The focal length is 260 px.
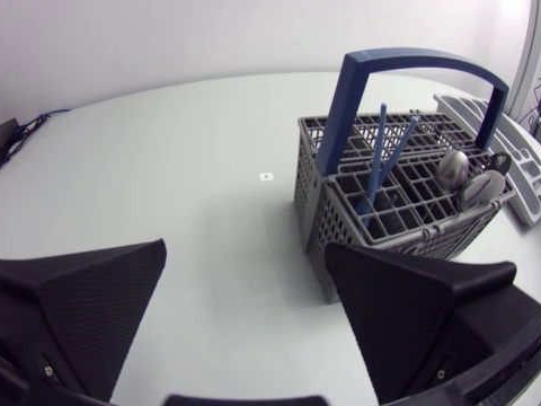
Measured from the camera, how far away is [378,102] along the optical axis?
520mm

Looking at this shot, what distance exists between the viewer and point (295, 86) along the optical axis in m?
0.55

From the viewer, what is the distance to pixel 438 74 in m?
0.70

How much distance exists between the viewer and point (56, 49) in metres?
0.38

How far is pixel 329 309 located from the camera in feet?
0.77

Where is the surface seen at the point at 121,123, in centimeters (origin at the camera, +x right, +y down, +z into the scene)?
(-31.1, -16.4, 45.0)

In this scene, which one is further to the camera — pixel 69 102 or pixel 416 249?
pixel 69 102

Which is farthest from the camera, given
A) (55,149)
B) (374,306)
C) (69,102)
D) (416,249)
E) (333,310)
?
(69,102)

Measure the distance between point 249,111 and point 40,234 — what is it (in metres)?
0.43

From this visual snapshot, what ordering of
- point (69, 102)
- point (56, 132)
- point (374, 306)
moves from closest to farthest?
1. point (374, 306)
2. point (56, 132)
3. point (69, 102)

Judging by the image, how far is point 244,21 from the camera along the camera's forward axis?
0.49 metres

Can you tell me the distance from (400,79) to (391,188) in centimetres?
66.3

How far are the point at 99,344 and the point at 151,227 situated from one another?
0.26 metres

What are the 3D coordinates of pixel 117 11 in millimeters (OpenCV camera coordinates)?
(-342, -437, 384)

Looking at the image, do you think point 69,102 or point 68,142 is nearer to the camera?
point 68,142

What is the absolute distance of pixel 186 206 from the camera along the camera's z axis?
0.32 meters

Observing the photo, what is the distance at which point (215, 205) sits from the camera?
31.8 centimetres

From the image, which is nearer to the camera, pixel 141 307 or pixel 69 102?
pixel 141 307

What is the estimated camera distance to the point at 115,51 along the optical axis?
0.46 meters

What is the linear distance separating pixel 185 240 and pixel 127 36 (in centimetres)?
52.1

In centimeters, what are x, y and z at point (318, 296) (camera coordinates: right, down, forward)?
(5.0, 9.5, 24.5)

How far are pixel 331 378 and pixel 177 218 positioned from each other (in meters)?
0.25

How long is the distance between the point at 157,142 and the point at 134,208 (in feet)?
0.48
